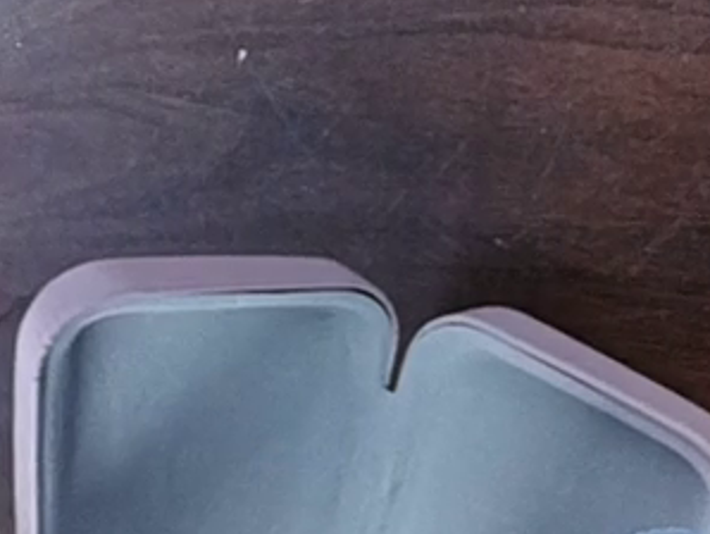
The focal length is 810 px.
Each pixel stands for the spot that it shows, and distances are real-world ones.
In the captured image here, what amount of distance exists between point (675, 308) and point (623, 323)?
0.41 inches

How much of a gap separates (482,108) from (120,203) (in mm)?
146

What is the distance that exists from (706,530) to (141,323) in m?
0.095

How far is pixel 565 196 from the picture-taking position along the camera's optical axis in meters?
0.142

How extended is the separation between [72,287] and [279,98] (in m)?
0.093

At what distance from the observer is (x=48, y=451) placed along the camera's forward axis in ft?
0.398

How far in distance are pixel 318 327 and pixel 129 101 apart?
0.140 metres

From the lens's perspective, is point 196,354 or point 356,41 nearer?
point 196,354

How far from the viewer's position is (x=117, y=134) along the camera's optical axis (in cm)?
25.7

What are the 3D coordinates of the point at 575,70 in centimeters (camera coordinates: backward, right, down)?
(-13.9, 3.9, -3.6)

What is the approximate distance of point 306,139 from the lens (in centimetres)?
19.1

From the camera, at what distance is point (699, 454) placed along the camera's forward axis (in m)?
0.113

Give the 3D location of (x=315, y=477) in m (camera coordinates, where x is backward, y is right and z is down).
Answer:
(-0.162, -0.009, 0.043)

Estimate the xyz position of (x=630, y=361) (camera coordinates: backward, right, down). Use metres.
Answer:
(-0.135, 0.048, 0.016)

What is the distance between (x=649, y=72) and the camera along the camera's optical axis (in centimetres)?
12.8

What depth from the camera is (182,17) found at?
8.92 inches

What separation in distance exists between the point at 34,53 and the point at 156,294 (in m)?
0.231

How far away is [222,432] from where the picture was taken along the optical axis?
5.70 inches

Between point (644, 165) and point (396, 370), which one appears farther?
point (396, 370)

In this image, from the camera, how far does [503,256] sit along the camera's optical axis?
0.153 metres

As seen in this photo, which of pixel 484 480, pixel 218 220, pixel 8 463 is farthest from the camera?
pixel 8 463

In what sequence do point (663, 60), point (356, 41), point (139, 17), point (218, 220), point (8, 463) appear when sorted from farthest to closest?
1. point (8, 463)
2. point (139, 17)
3. point (218, 220)
4. point (356, 41)
5. point (663, 60)

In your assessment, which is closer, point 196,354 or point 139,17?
point 196,354
